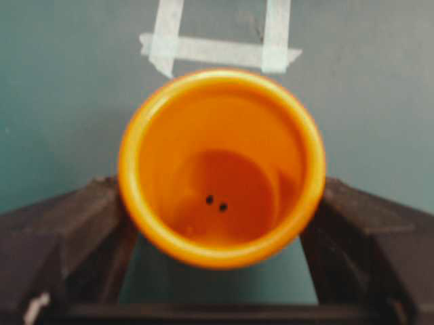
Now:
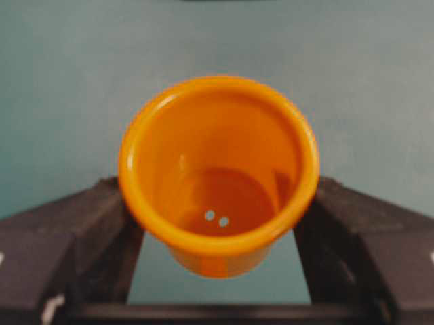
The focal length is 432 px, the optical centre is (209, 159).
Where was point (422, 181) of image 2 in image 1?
out of view
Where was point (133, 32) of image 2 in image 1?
out of view
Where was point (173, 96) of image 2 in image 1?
moved
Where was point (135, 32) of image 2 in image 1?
out of view
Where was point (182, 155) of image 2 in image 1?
moved
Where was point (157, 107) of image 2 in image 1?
moved
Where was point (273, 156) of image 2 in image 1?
moved
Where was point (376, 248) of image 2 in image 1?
on the gripper
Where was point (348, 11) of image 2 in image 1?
out of view
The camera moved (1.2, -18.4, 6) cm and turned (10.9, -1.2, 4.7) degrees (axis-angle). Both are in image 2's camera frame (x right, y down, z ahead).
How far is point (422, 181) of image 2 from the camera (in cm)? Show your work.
Same point in image 1: out of view, so can't triangulate
Depth by eye ~ 25.3 cm
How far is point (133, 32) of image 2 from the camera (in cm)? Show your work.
Same point in image 1: out of view, so can't triangulate
Depth by eye ~ 33.2 cm
